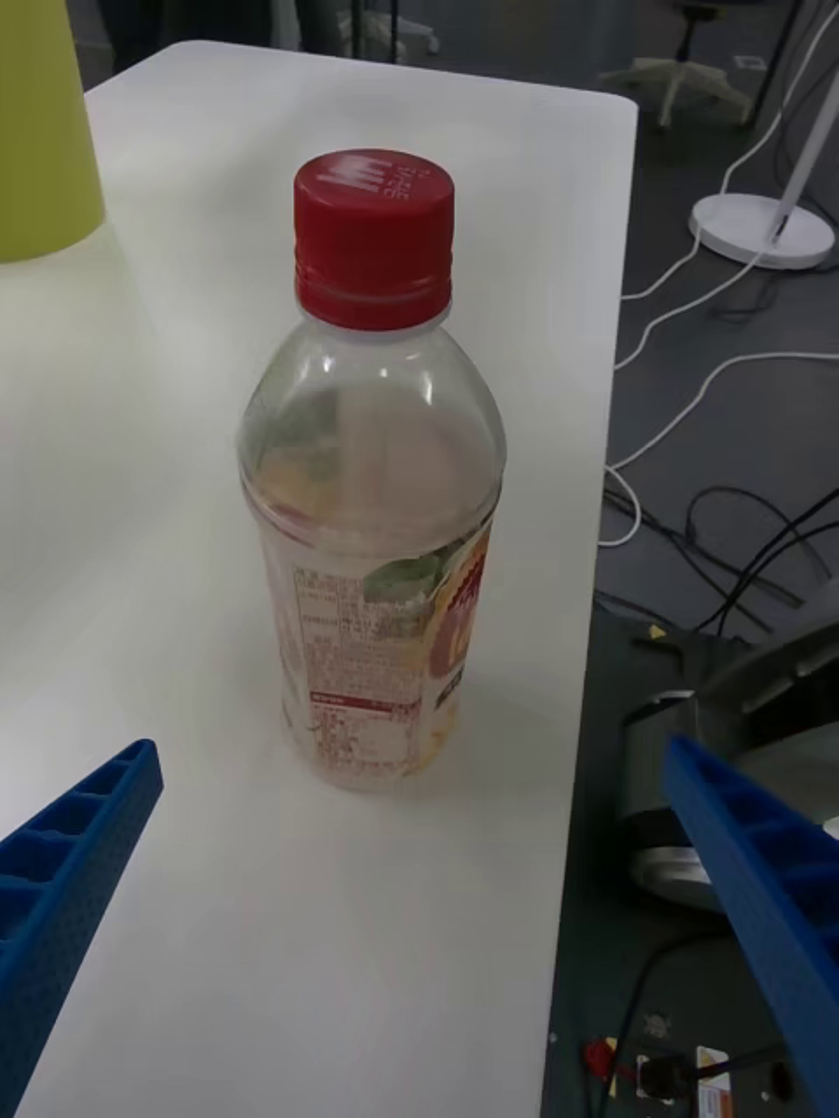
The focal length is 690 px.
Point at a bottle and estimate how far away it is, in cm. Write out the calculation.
Location: (371, 472)
Opposite edges: (239, 443), (498, 493)
Apparent size = sqrt((498 - 239)**2 + (493 - 443)**2) = 264 px
True size ~ 6.2 cm
Distance = focal length * true size / apparent size = 690 * 6.2 / 264 = 16.2 cm
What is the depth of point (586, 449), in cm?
40.7
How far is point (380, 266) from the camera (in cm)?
12.3
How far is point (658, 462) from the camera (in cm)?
152.7
